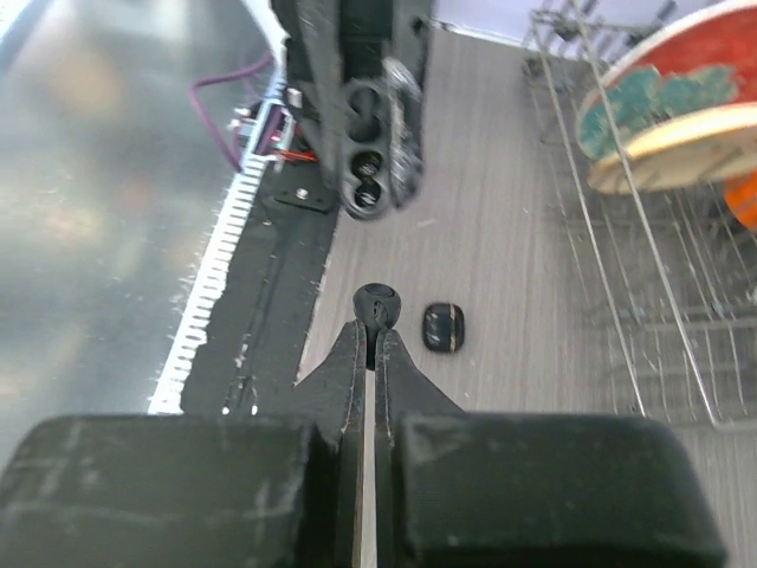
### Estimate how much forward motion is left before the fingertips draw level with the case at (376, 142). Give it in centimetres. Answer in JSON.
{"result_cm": 10.7}

